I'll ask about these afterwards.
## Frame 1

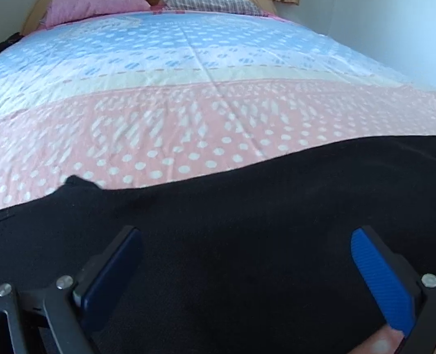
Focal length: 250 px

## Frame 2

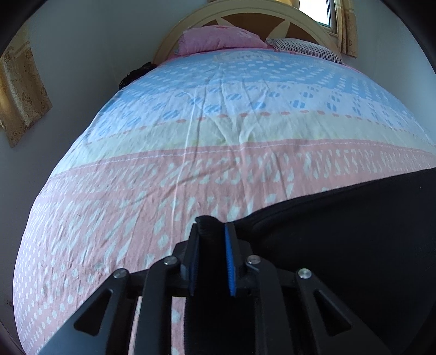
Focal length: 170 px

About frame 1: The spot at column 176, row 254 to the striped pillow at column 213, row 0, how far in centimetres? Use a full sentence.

The spot at column 176, row 254 and the striped pillow at column 213, row 0 sit about 155 cm from each other.

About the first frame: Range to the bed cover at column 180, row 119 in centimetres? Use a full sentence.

The camera is separated from the bed cover at column 180, row 119 by 28 cm.

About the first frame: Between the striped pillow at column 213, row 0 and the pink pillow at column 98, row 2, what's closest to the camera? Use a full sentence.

Between the striped pillow at column 213, row 0 and the pink pillow at column 98, row 2, the one that comes first in depth is the pink pillow.

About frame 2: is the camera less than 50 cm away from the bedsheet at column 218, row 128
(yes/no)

Yes.

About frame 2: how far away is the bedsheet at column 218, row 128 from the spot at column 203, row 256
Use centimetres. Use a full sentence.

The straight-line distance between the spot at column 203, row 256 and the bedsheet at column 218, row 128 is 16 cm.

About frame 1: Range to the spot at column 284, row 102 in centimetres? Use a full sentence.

Seen from the camera, the spot at column 284, row 102 lies at a depth of 33 cm.

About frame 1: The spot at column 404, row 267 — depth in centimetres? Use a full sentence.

The spot at column 404, row 267 is at a depth of 7 cm.

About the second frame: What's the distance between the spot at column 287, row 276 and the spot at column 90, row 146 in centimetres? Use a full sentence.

A string stretched from the spot at column 287, row 276 to the spot at column 90, row 146 would measure 34 cm.

